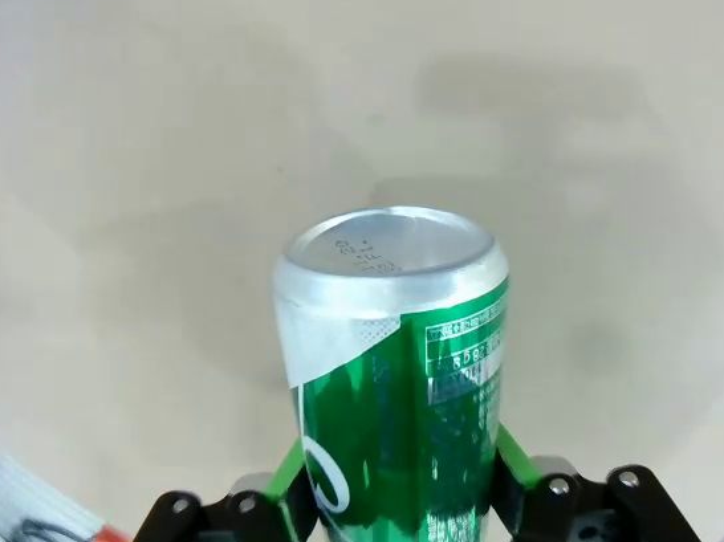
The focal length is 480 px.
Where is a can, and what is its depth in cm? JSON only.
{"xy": [390, 294], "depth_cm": 7.8}
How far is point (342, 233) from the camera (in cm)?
10.0
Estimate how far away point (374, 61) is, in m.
0.15
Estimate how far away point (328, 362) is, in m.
0.09
